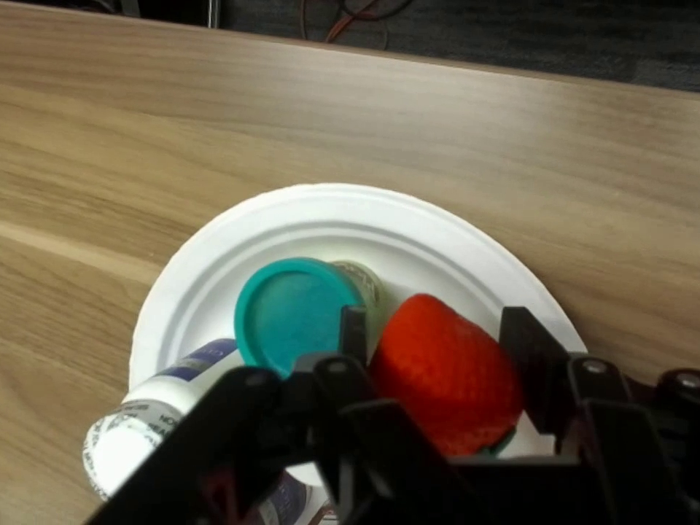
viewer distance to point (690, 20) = 1073 mm
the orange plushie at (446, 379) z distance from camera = 135 mm
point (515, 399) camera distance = 142 mm
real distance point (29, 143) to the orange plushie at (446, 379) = 273 mm
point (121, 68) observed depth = 266 mm
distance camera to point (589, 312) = 207 mm
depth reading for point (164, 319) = 251 mm
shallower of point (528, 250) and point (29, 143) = Point (528, 250)
